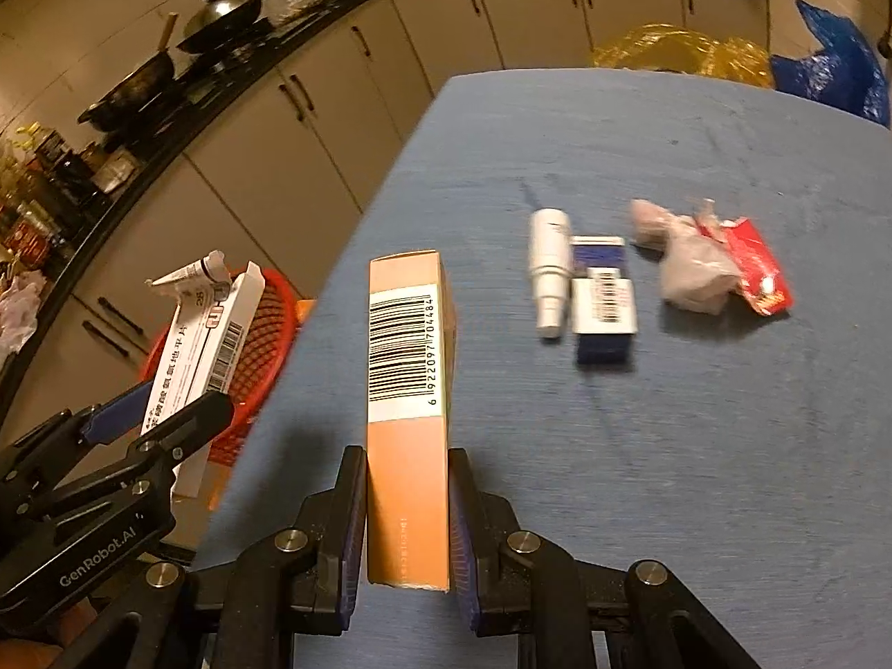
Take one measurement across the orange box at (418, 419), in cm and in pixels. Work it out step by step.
Actual size ≈ 2.3 cm
Edges: (367, 419), (447, 420)
Size in the image = √((447 − 367)² + (420 − 419)²) = 80 px
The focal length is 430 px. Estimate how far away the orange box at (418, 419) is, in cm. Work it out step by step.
Depth = focal length × actual size / size in the image = 430 × 2.3 / 80 = 12.4 cm
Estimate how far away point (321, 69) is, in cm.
107.4
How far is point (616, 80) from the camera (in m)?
0.402
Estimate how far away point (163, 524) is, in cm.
11.9
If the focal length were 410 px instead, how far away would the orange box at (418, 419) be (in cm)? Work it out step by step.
Depth = focal length × actual size / size in the image = 410 × 2.3 / 80 = 11.8 cm
